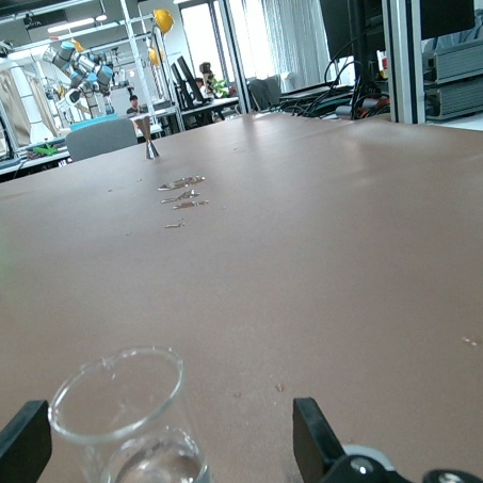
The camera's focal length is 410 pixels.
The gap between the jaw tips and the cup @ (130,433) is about 5 cm.
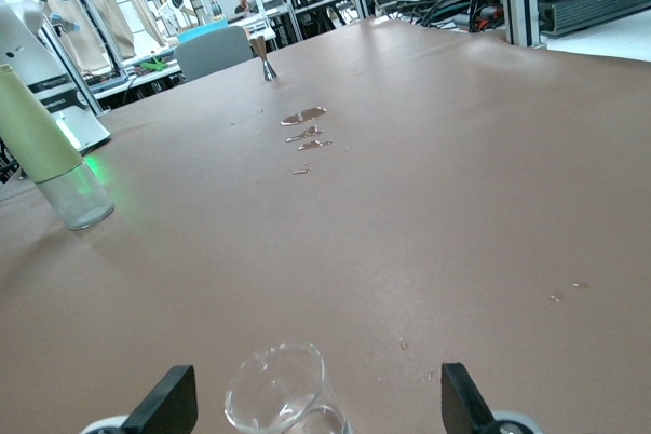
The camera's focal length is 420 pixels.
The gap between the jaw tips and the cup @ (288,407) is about 11 cm.
